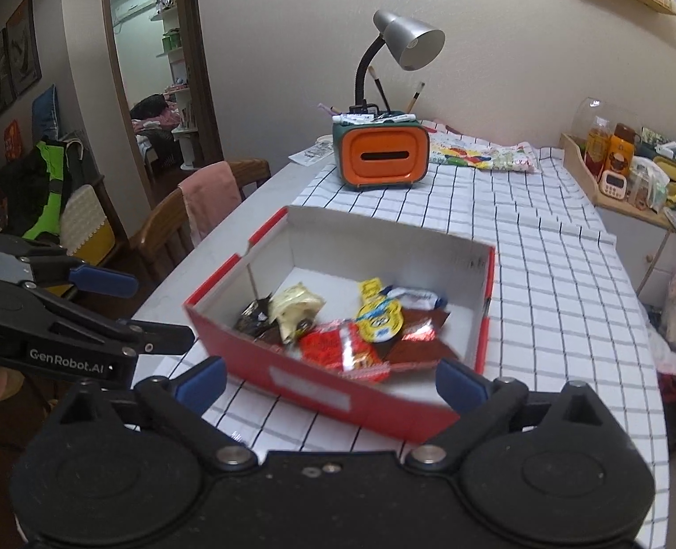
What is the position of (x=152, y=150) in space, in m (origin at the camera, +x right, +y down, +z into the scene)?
(-1.948, -1.324, 2.915)

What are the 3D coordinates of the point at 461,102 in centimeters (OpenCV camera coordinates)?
(38.5, -53.9, 88.1)

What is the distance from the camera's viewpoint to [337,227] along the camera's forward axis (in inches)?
17.16

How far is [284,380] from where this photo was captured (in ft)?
0.968

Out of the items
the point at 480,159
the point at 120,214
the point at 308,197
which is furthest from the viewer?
the point at 120,214

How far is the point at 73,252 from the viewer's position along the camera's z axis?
1.368 m

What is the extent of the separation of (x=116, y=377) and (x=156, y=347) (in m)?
0.044

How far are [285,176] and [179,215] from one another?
0.274 meters

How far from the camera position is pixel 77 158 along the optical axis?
1372 millimetres

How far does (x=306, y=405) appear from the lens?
326 millimetres

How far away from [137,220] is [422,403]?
7.541ft

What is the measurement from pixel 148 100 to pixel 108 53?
1803mm

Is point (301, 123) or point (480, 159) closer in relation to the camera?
point (480, 159)

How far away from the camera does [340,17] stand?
0.802m

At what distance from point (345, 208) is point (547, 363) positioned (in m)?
0.456

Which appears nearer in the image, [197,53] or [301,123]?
[301,123]

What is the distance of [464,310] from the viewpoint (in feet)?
1.374

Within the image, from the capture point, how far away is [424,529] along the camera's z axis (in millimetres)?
38

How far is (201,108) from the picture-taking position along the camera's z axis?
2.407m

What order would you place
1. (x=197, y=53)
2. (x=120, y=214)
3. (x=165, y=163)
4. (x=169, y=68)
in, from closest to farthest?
(x=120, y=214) < (x=197, y=53) < (x=169, y=68) < (x=165, y=163)

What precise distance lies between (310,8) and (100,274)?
41.48 inches

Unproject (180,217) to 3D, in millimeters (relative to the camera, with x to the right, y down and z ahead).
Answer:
(-377, -139, 722)

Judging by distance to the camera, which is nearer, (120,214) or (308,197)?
(308,197)
